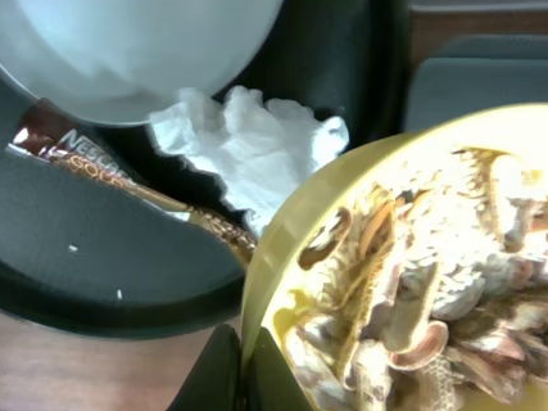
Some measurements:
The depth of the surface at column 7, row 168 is 11 inches.
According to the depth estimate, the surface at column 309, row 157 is 8 inches from the camera.
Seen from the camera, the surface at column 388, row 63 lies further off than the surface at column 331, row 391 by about 4 inches.
